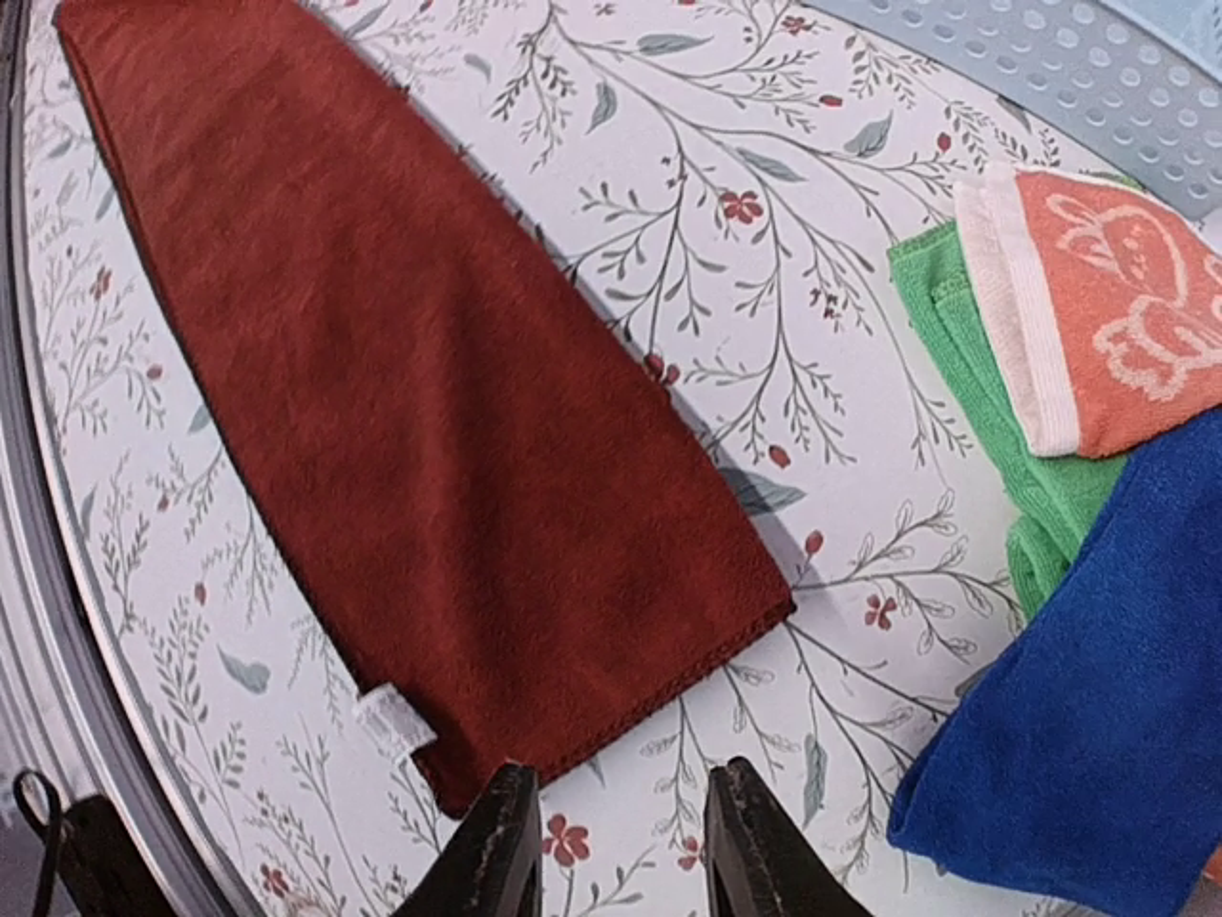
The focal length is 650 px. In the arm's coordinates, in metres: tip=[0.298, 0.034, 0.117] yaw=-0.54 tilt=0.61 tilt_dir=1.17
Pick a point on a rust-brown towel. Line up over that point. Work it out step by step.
Rust-brown towel: at (516, 543)
Going straight down, the gripper lands at: (653, 677)
Error right in the picture ~ -0.044 m
Error up in the picture ~ 0.042 m
Picture right, in the arm's axes = (cos(yaw), sin(yaw)) = (cos(-0.54), sin(-0.54)) = (0.858, -0.514)
Picture up, in the arm's axes = (-sin(yaw), cos(yaw)) = (0.514, 0.858)
Move = error right * picture right + error up * picture up = -0.044 * (0.858, -0.514) + 0.042 * (0.514, 0.858) = (-0.016, 0.059) m
New position = tip + move = (0.298, 0.034) + (-0.016, 0.059) = (0.282, 0.093) m
Distance to move = sqrt((-0.016)**2 + 0.059**2) = 0.061 m
Lined up already (within 0.02 m)? 0.061 >= 0.02, so no
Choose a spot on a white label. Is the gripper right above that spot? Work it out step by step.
White label: at (388, 717)
Going straight down, the gripper lands at: (653, 677)
Error right in the picture ~ -0.085 m
Error up in the picture ~ -0.015 m
Picture right, in the arm's axes = (cos(yaw), sin(yaw)) = (cos(-0.54), sin(-0.54)) = (0.858, -0.514)
Picture up, in the arm's axes = (-sin(yaw), cos(yaw)) = (0.514, 0.858)
Move = error right * picture right + error up * picture up = -0.085 * (0.858, -0.514) + (-0.015) * (0.514, 0.858) = (-0.081, 0.031) m
New position = tip + move = (0.298, 0.034) + (-0.081, 0.031) = (0.217, 0.065) m
Distance to move = sqrt((-0.081)**2 + 0.031**2) = 0.087 m
Lined up (within 0.02 m)? 0.087 >= 0.02, so no
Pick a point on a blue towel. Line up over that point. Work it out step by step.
Blue towel: at (1072, 782)
Going straight down, the gripper lands at: (653, 677)
Error right in the picture ~ 0.140 m
Error up in the picture ~ -0.049 m
Picture right, in the arm's axes = (cos(yaw), sin(yaw)) = (cos(-0.54), sin(-0.54)) = (0.858, -0.514)
Picture up, in the arm's axes = (-sin(yaw), cos(yaw)) = (0.514, 0.858)
Move = error right * picture right + error up * picture up = 0.140 * (0.858, -0.514) + (-0.049) * (0.514, 0.858) = (0.095, -0.114) m
New position = tip + move = (0.298, 0.034) + (0.095, -0.114) = (0.393, -0.080) m
Distance to move = sqrt(0.095**2 + (-0.114)**2) = 0.148 m
Lined up already (within 0.02 m)? 0.148 >= 0.02, so no
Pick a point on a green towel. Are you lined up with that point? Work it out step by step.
Green towel: at (1058, 495)
Going straight down, the gripper lands at: (653, 677)
Error right in the picture ~ 0.130 m
Error up in the picture ~ 0.048 m
Picture right, in the arm's axes = (cos(yaw), sin(yaw)) = (cos(-0.54), sin(-0.54)) = (0.858, -0.514)
Picture up, in the arm's axes = (-sin(yaw), cos(yaw)) = (0.514, 0.858)
Move = error right * picture right + error up * picture up = 0.130 * (0.858, -0.514) + 0.048 * (0.514, 0.858) = (0.136, -0.026) m
New position = tip + move = (0.298, 0.034) + (0.136, -0.026) = (0.434, 0.008) m
Distance to move = sqrt(0.136**2 + (-0.026)**2) = 0.138 m
Lined up (within 0.02 m)? 0.138 >= 0.02, so no
